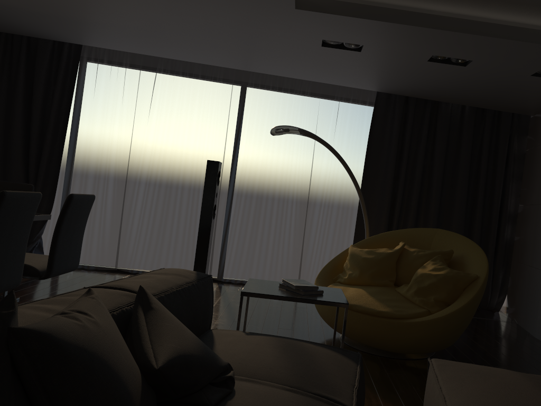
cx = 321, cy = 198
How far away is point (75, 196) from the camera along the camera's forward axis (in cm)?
305

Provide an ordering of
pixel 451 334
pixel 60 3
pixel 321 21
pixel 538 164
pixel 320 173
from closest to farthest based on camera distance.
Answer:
1. pixel 451 334
2. pixel 321 21
3. pixel 60 3
4. pixel 538 164
5. pixel 320 173

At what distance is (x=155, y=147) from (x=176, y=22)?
1.94 meters

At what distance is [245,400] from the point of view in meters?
1.44

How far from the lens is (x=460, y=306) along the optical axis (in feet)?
10.8

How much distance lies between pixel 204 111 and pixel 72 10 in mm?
1865

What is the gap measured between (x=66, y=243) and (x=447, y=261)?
2.93 meters

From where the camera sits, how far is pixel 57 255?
3016 millimetres

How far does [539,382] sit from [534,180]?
3.85 m

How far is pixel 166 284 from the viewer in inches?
78.7

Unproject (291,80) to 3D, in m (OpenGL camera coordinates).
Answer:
(-0.38, 1.49, -5.84)

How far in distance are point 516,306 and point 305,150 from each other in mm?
3159

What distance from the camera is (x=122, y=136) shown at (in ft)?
18.1

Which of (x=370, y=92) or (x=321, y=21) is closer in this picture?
(x=321, y=21)

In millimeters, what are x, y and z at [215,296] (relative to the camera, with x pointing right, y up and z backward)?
(-1120, -1035, -4914)

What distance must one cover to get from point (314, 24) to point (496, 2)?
1356 mm

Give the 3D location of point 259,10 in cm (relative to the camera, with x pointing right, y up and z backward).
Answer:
(-47, 143, -354)

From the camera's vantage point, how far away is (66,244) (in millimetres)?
3105

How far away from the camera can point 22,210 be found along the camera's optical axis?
250cm

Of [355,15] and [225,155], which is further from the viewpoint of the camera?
[225,155]

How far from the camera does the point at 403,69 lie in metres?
4.53

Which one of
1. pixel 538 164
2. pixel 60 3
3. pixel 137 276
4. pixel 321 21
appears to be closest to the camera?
pixel 137 276
